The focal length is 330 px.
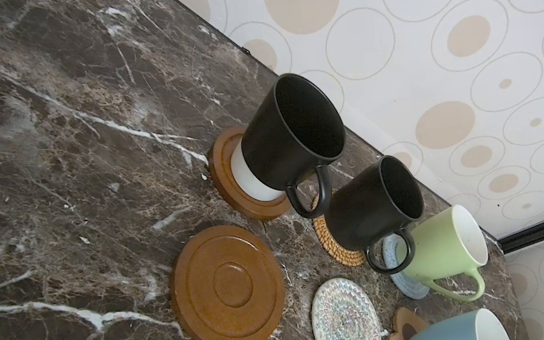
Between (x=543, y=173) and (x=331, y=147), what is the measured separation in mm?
585

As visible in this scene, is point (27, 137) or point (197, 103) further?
point (197, 103)

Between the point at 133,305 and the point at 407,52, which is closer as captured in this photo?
the point at 133,305

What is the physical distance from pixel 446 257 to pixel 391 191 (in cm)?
11.0

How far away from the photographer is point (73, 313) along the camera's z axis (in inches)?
9.14

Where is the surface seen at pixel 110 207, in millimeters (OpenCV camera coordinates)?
(-130, 31, 284)

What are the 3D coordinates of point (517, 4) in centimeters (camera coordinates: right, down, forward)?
(33.8, -21.1, 43.9)

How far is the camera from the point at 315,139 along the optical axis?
1.153ft

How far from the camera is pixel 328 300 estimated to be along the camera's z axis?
13.64 inches

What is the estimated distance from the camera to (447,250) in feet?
1.266

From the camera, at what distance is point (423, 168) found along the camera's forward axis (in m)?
0.662

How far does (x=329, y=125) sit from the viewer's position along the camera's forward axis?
0.343 meters

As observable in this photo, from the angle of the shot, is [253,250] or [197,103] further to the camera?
[197,103]

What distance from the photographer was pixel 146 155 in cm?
32.7

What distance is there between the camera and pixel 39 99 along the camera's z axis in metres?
0.300

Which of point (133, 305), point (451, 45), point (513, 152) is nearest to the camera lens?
point (133, 305)

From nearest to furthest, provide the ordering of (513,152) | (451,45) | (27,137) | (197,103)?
(27,137)
(197,103)
(451,45)
(513,152)

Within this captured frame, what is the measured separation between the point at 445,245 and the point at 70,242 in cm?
39.6

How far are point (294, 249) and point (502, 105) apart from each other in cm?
45.8

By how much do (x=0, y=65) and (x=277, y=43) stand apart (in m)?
0.336

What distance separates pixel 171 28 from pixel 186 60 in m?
0.043

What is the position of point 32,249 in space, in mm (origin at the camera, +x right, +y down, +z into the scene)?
(-162, 53, 241)

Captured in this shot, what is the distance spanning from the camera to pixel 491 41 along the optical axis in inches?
18.72
